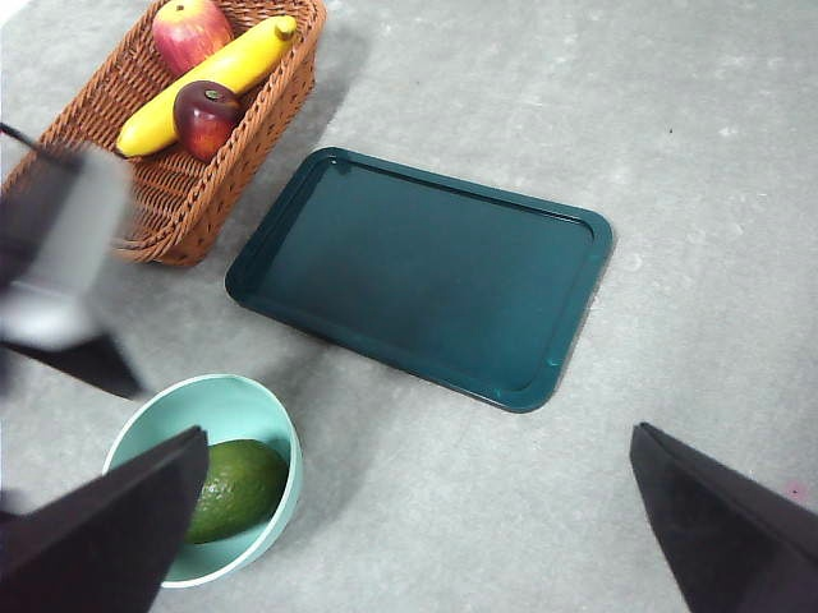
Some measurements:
### left or right of the jaws: the pale teal bowl at pixel (234,408)
left

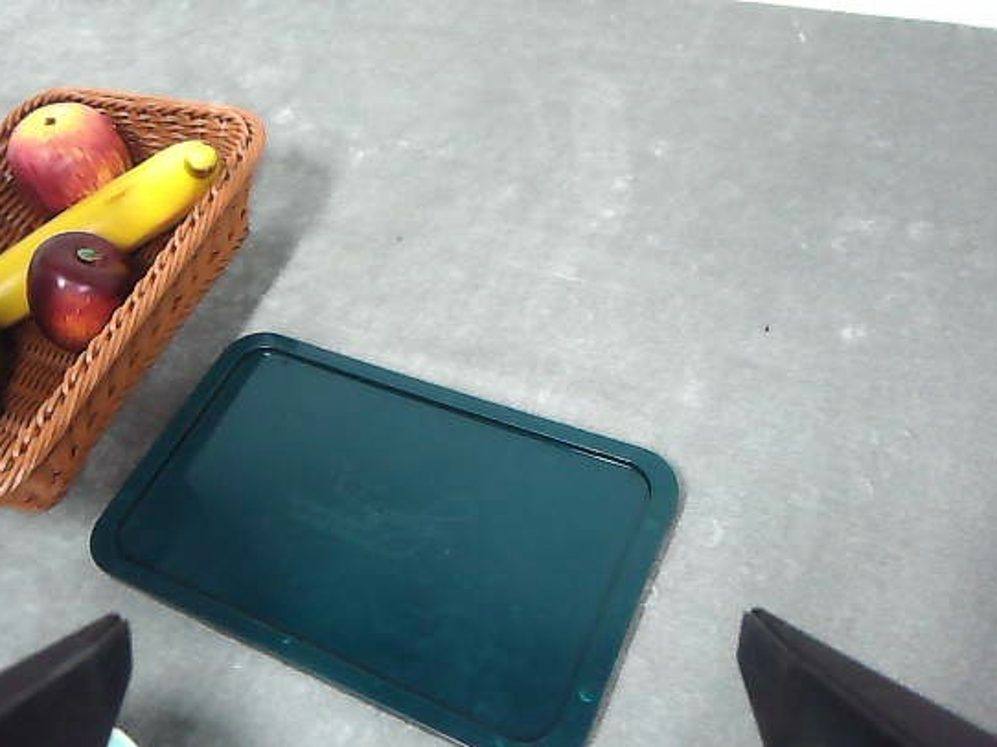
### left or right of the jaws: the wicker basket at pixel (21,460)
left

